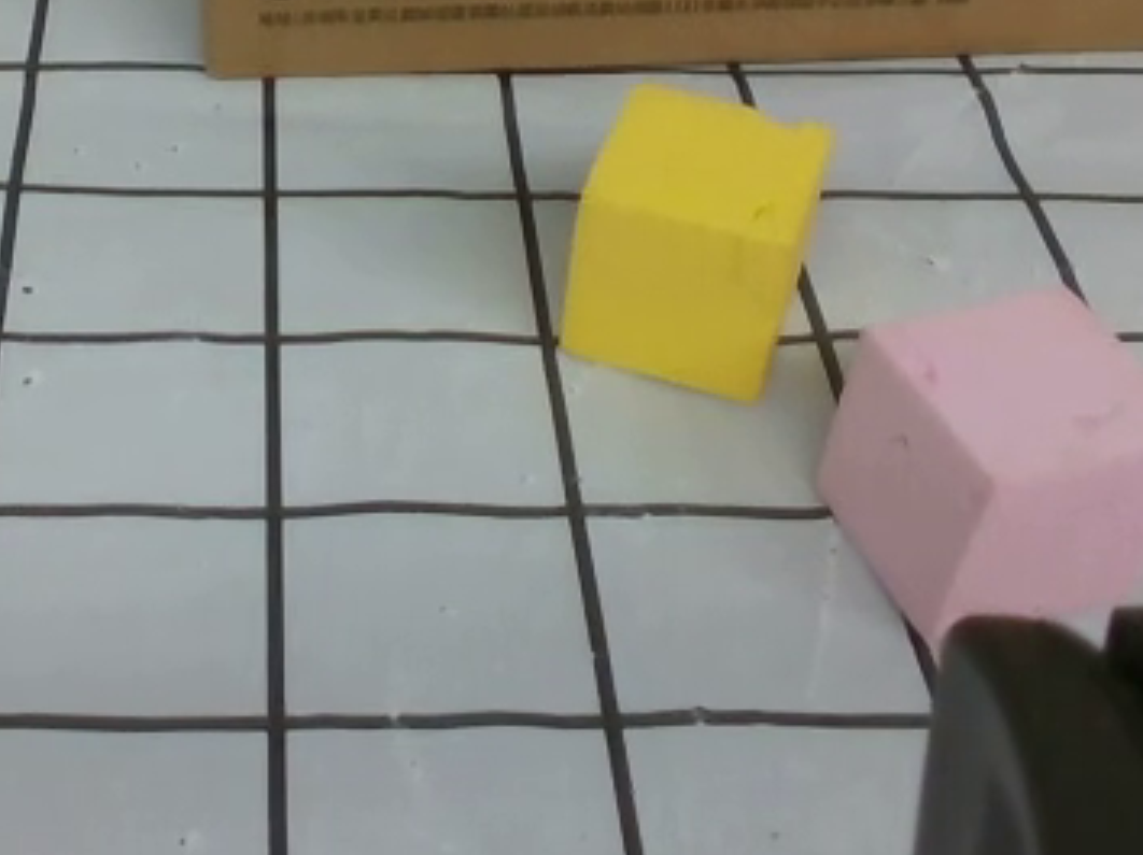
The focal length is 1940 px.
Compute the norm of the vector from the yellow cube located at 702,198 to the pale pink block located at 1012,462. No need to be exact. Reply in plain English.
Straight-line distance, the yellow cube located at 702,198 to the pale pink block located at 1012,462: 68 mm.
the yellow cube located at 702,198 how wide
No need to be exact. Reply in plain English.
The yellow cube located at 702,198 is approximately 36 mm in width.
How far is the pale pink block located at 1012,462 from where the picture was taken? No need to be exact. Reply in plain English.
The pale pink block located at 1012,462 sits 278 mm from the camera.
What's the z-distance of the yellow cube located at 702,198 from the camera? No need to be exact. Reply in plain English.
From the viewpoint of this photo, the yellow cube located at 702,198 is 322 mm away.
